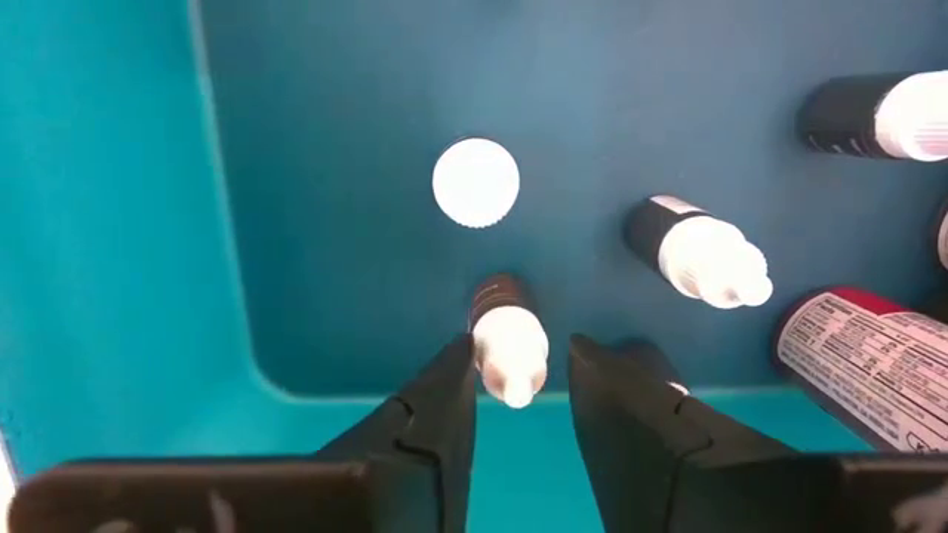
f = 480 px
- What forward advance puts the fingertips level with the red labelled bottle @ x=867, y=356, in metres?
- 0.006 metres
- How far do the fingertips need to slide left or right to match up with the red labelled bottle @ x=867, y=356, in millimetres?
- right by 85 millimetres
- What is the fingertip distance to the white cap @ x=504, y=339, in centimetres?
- 0.6 centimetres
